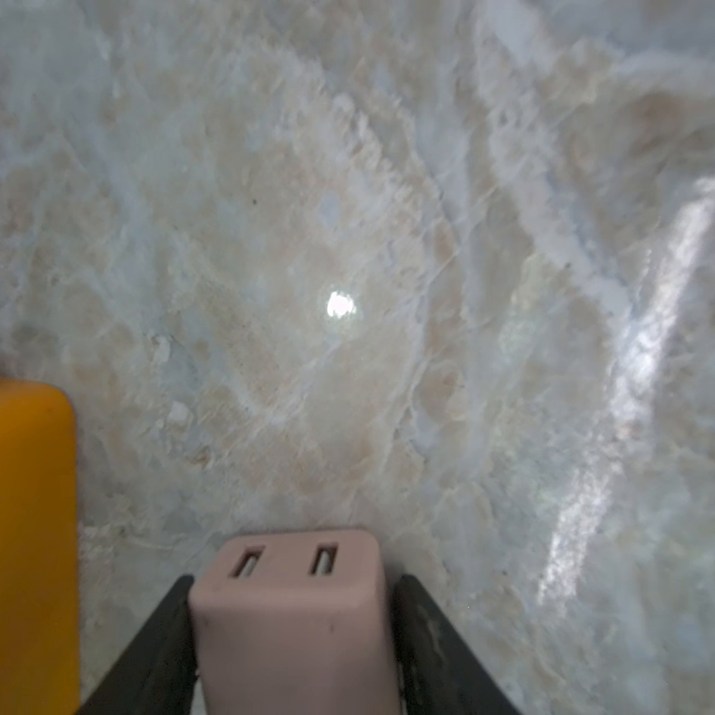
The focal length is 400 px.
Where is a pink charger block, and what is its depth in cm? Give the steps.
Position in the image: (289, 594)
Endpoints: (194, 632), (389, 621)
Span in the image = sqrt((389 - 194)^2 + (632 - 621)^2) = 195 px
True span ≈ 3.9 cm
Distance from the camera = focal length * true span / span in the image = 400 * 3.9 / 195 = 8.0 cm
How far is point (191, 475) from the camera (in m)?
0.11
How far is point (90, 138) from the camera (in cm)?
9.9
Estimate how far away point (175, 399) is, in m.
0.10
